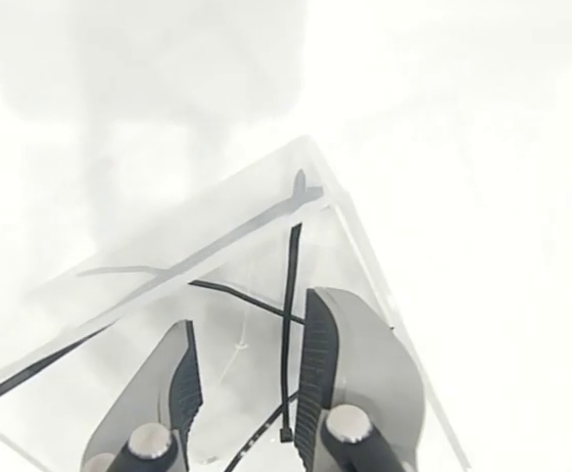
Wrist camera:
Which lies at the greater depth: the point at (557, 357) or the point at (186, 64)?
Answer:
The point at (557, 357)
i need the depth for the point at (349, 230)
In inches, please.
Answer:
Roughly 4.9 inches
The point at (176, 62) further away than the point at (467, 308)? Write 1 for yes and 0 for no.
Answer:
0
